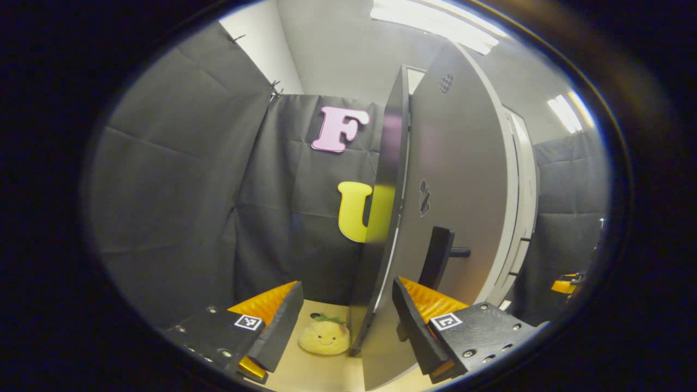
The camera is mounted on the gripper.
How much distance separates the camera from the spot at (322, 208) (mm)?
960 mm, roughly.
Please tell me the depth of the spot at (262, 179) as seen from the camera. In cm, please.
Estimated at 91.5 cm.
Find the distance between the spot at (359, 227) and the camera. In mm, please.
953 mm from the camera.
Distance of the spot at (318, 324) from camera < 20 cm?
no
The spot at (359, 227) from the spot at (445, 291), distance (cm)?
Roughly 79.9 cm.
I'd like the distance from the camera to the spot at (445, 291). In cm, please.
Depth: 15.8 cm.
